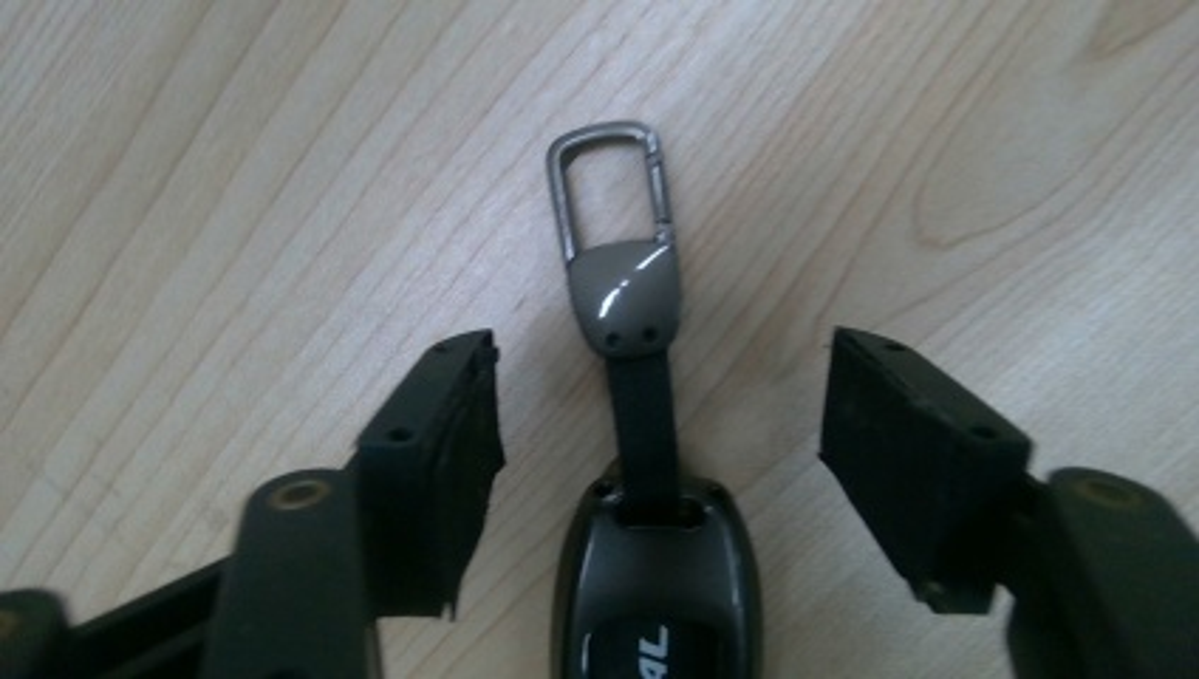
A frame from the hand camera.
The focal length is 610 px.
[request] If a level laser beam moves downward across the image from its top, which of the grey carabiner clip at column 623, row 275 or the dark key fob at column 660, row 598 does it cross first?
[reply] The grey carabiner clip
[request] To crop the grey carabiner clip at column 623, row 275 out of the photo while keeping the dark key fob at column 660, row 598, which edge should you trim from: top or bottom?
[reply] Top
